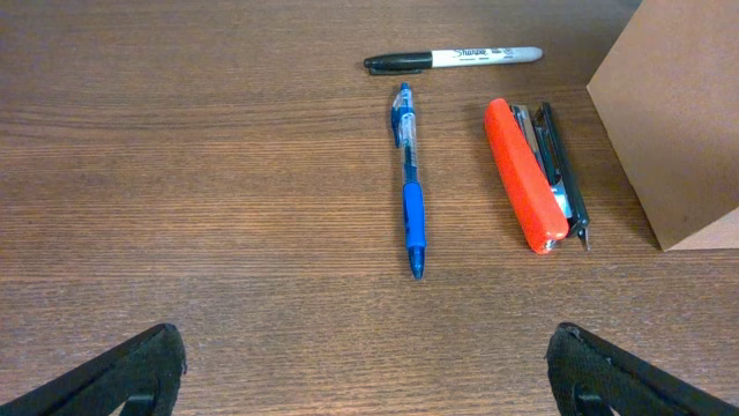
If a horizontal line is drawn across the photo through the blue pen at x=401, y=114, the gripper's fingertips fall below it.
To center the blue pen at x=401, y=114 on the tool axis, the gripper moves 2.1 centimetres to the right and 1.8 centimetres up.
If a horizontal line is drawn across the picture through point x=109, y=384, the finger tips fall above it.
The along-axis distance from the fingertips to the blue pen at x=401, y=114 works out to 18.4 centimetres.
